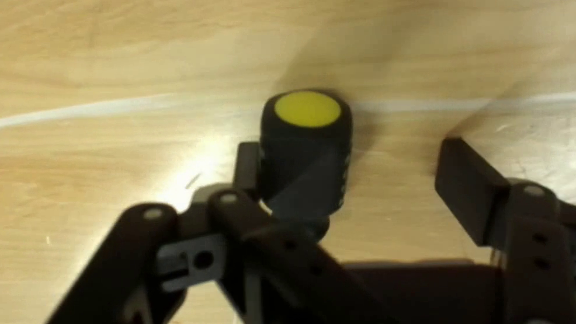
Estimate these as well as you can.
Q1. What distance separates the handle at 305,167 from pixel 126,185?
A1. 10.7 centimeters.

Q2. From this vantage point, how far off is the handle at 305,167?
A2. 14.8 centimeters.

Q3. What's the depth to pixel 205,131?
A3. 19.0 centimeters.

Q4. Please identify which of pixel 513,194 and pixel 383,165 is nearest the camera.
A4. Pixel 513,194.

